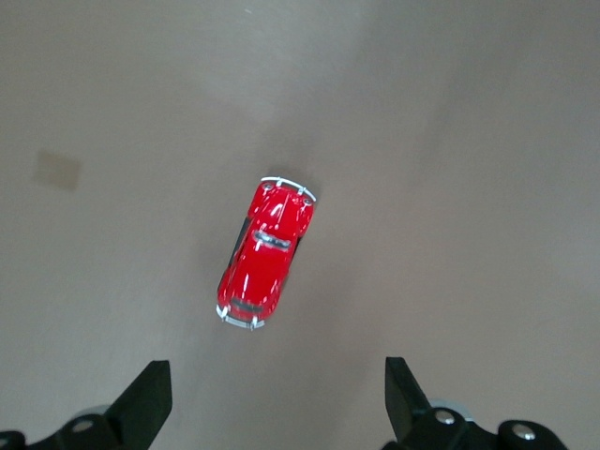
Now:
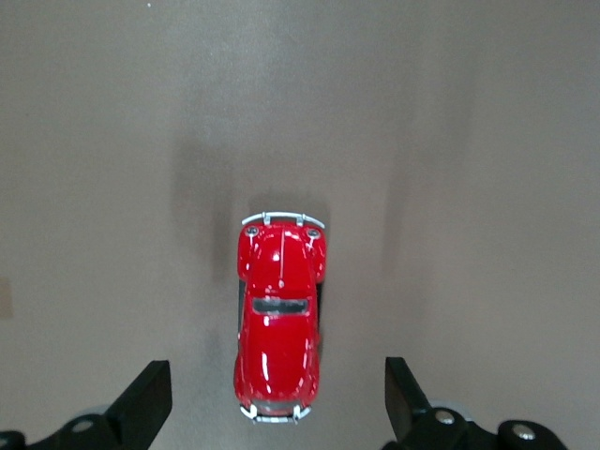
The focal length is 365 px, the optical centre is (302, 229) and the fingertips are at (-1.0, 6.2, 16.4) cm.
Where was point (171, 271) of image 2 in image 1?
[199, 196]
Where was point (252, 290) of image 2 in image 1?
[256, 225]
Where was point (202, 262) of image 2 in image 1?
[224, 197]
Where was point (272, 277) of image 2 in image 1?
[272, 221]
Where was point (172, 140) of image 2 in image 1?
[230, 106]
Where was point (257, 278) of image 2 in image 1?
[261, 218]
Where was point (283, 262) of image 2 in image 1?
[282, 214]
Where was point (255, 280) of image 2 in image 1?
[260, 219]
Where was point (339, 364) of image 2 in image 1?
[294, 300]
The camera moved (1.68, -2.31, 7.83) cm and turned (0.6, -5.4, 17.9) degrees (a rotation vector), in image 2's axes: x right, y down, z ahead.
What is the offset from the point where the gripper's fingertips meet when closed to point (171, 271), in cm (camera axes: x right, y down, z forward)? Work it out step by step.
Match in image 1: (199, 196)
Lens distortion: small
With the camera's turn undone = (199, 196) rotated by (-0.6, 5.4, -17.9) degrees = (230, 228)
Shift in x = 230 - 171 = 59 px
Pixels from centre = 230 - 302 = -72 px
Depth = (focal length * move right - pixels from centre * move ahead) / shift = (365 * 1.68 - (-72) * 7.83) / 59 = (613.2 - (-563.76)) / 59 = 1176.96 / 59 = 19.9 cm
Right of the camera = (x - centre x) * depth / focal length = (171 - 302) * 19.9 / 365 = -7.1 cm
Down from the camera = (y - centre y) * depth / focal length = (271 - 229) * 19.9 / 365 = 2.3 cm
Offset = (right, down, depth) - fingertips = (-7.1, 2.3, 19.9) - (-1.0, 6.2, 16.4) = (-6.1, -3.9, 3.5) cm
Is that point where the fingertips would close? no
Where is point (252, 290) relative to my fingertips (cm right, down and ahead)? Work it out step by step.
Match in image 1: (256, 225)
Lens distortion: small
With the camera's turn undone = (256, 225) rotated by (-0.6, 5.4, -17.9) degrees = (292, 238)
Shift in y = 238 - 290 = -52 px
Pixels from centre = 238 - 229 = 9 px
Depth = (focal length * move down - pixels from centre * move ahead) / shift = (365 * (-2.31) - 9 * 7.83) / (-52) = (-843.15 - 70.47) / (-52) = -913.62 / (-52) = 17.6 cm
Right of the camera = (x - centre x) * depth / focal length = (252 - 302) * 17.6 / 365 = -2.4 cm
Down from the camera = (y - centre y) * depth / focal length = (290 - 229) * 17.6 / 365 = 2.9 cm
Offset = (right, down, depth) - fingertips = (-2.4, 2.9, 17.6) - (-1.0, 6.2, 16.4) = (-1.4, -3.3, 1.2) cm
Is that point where the fingertips would close? no
